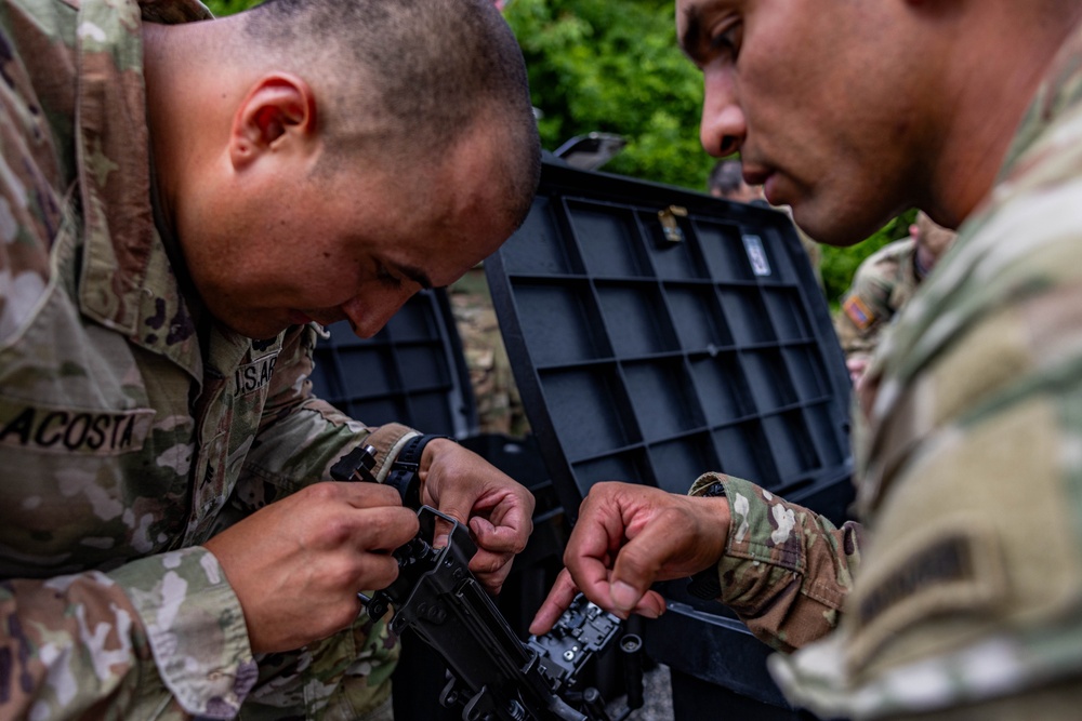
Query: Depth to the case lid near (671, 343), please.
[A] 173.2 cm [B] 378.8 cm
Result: [A]
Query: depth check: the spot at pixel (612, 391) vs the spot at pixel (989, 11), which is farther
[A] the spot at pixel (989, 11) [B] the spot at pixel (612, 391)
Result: [B]
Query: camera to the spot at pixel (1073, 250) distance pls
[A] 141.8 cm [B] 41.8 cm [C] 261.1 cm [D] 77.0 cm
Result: [D]
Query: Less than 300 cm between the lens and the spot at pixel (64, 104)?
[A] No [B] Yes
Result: [B]
